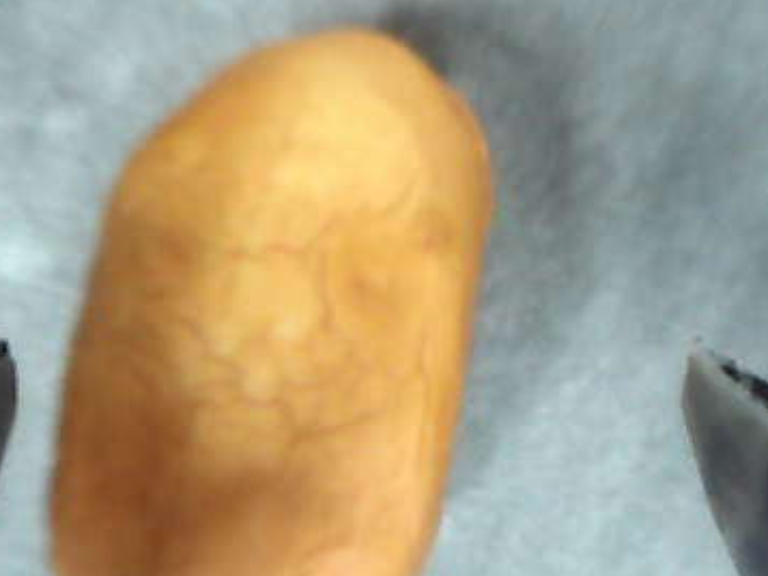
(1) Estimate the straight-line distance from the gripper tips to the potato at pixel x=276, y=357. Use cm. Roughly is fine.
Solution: Roughly 2 centimeters.
